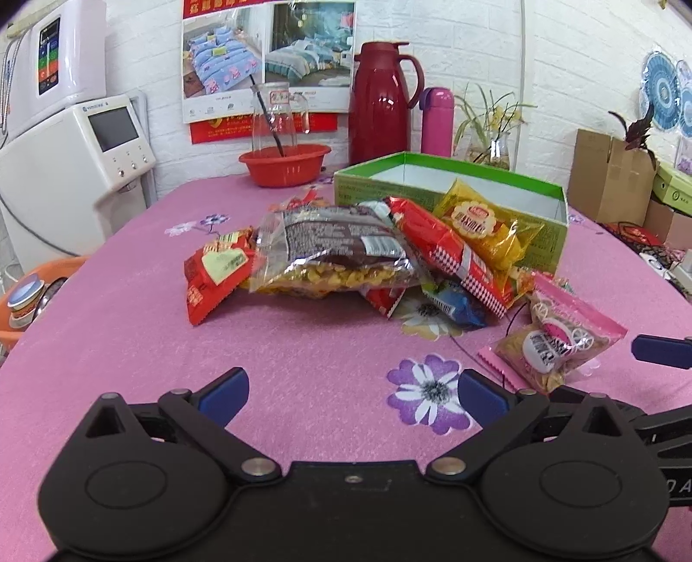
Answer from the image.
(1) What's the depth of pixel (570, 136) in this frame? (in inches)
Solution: 27.0 in
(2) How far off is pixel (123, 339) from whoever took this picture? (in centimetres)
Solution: 23.2 cm
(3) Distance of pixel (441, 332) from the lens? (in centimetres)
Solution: 24.3 cm
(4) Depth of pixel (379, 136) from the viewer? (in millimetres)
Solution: 590 mm
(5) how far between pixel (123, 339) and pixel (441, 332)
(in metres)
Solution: 0.275 m
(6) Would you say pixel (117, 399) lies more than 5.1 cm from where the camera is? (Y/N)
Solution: Y
